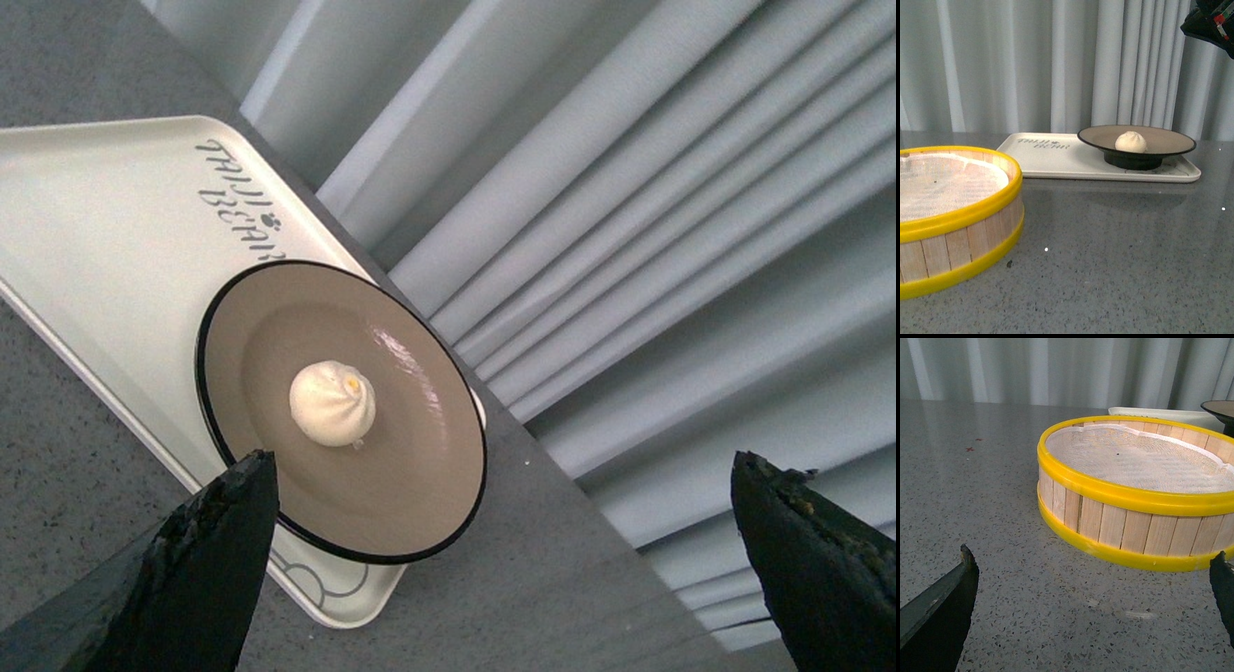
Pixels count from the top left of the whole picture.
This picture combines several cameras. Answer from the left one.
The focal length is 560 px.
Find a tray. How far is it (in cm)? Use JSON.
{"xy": [111, 224], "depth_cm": 36.6}
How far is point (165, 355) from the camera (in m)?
0.333
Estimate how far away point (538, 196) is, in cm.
43.8
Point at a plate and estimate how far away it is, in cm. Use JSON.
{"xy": [406, 469], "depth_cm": 37.2}
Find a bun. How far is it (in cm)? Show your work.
Position in the image: (336, 405)
Edge pixels: (333, 361), (333, 447)
Span in pixels = 447 - 361 = 86 px
True span ~ 5.1 cm
Depth = focal length * true span / span in pixels = 560 * 5.1 / 86 = 33.2 cm
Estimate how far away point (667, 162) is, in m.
0.399
